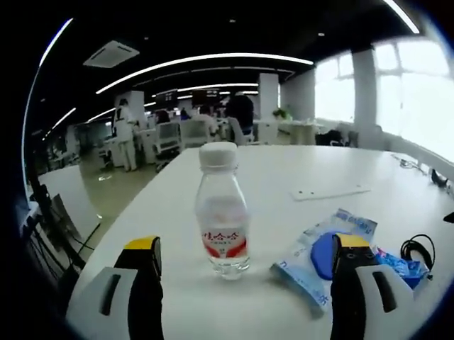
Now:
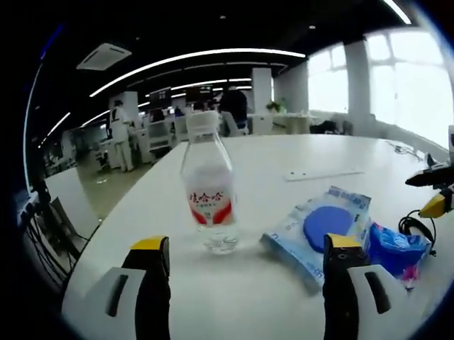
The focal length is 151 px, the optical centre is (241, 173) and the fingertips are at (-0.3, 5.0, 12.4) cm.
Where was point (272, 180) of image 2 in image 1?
[280, 199]
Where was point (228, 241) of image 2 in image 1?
[238, 267]
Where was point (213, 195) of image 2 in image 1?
[228, 235]
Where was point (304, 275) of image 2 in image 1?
[310, 302]
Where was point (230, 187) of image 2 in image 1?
[246, 226]
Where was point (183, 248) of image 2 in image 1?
[193, 271]
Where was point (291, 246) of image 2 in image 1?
[298, 274]
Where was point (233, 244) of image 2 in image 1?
[242, 270]
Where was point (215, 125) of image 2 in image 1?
[232, 163]
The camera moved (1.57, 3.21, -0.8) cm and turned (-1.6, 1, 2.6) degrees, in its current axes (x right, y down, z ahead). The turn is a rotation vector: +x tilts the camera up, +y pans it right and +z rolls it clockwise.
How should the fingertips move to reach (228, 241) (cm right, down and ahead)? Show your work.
Same point in image 1: (238, 267)
Lens distortion: too large to triangulate
Depth ≈ 17.4 cm
Right of the camera ≈ -1.7 cm
Down from the camera ≈ 8.4 cm
Offset = (right, down, depth) - fingertips = (-1.7, 8.4, 17.4) - (-0.3, 5.0, 12.4) = (-1.4, 3.4, 5.0) cm
Between the fingers? no
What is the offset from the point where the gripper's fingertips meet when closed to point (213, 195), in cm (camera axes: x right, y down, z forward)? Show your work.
Same point in image 1: (228, 235)
Lens distortion: small
Without the rotation = (228, 235) rotated by (1.6, -1, -2.6) degrees = (228, 231)
Parallax in y = 231 - 195 = 36 px
Pixels from centre = 231 - 173 = 58 px
Depth = (focal length · move down - pixels from centre · move ahead) / parallax = (151 · 3.21 - 58 · (-0.8)) / 36 = (484.71 - (-46.4)) / 36 = 531.11 / 36 = 14.8 cm
Right of the camera = (x - centre x) · depth / focal length = (213 - 241) · 14.8 / 151 = -2.7 cm
Down from the camera = (y - centre y) · depth / focal length = (195 - 173) · 14.8 / 151 = 2.2 cm
Offset = (right, down, depth) - fingertips = (-2.7, 2.2, 14.8) - (-0.3, 5.0, 12.4) = (-2.4, -2.8, 2.4) cm
Between the fingers? no
